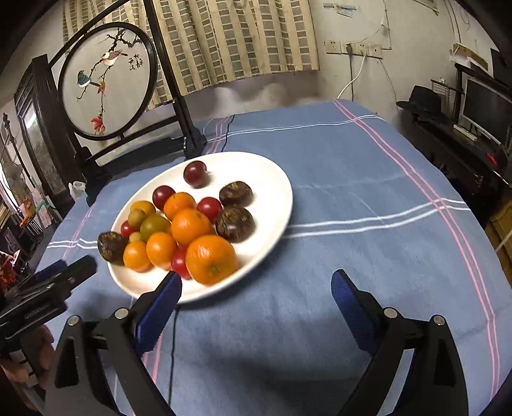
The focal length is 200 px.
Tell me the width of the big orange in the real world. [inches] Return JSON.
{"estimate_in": 1.7}
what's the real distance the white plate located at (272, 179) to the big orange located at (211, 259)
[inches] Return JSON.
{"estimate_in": 5.7}
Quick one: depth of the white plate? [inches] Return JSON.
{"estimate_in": 10.0}
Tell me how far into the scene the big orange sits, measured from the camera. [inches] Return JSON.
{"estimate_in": 5.8}
